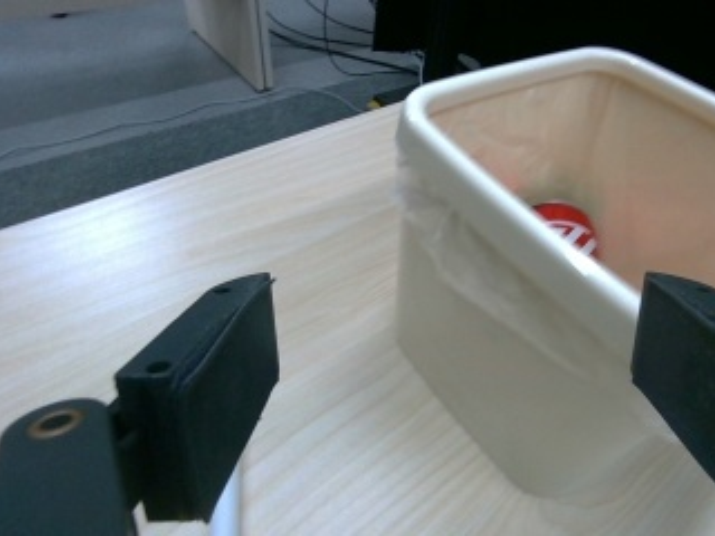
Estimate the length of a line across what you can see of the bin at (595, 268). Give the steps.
Real size ≈ 21.6 cm
Endpoints: (497, 465), (688, 83)
Apparent size = √((688 − 497)² + (465 − 83)²) = 427 px
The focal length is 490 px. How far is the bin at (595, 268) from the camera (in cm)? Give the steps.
Depth = focal length × real size ÷ apparent size = 490 × 21.6 ÷ 427 = 24.8 cm
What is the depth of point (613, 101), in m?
0.273
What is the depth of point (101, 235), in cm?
32.1
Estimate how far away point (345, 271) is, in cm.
32.7
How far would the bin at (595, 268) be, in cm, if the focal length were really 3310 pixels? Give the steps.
Depth = focal length × real size ÷ apparent size = 3310 × 21.6 ÷ 427 = 167.4 cm
